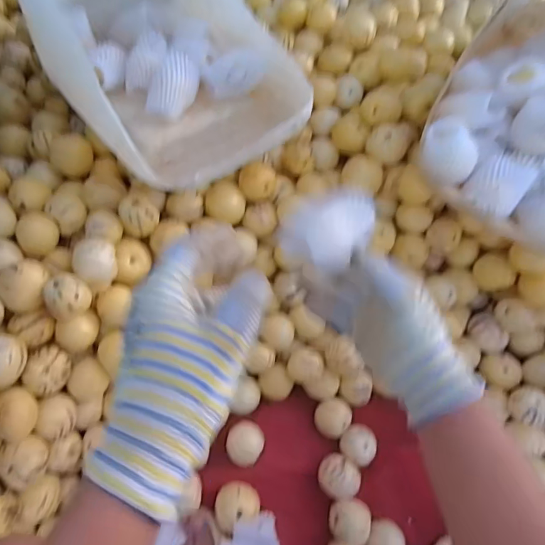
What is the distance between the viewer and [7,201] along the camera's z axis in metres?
0.592

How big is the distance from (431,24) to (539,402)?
704 millimetres

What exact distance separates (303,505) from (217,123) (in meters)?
0.581

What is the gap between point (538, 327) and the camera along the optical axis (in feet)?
2.569

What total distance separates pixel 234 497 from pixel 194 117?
21.65 inches

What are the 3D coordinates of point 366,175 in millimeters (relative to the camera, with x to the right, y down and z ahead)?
(150, -160, 732)

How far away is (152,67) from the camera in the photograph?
24.64 inches

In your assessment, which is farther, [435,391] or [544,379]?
[544,379]

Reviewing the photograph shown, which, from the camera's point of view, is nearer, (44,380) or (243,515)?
(44,380)

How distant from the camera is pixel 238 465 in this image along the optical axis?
69.7 cm

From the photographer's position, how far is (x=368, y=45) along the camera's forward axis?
2.707 ft

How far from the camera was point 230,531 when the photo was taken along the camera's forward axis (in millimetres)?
626

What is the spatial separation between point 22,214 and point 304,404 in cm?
51.5

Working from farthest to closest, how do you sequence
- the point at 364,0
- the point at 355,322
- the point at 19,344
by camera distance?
the point at 364,0 → the point at 19,344 → the point at 355,322

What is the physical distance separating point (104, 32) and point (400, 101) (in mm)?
510

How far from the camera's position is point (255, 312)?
25.0 centimetres

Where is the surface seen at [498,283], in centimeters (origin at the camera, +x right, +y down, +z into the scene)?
(36.4, 1.5, 77.1)

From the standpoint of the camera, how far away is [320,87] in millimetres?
798

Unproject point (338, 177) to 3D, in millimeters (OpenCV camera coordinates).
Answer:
(110, -162, 760)

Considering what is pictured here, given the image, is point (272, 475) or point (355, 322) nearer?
point (355, 322)

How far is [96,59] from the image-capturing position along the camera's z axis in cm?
61.7

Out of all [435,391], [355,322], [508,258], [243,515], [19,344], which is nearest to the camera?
[435,391]

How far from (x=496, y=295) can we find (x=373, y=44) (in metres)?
0.501
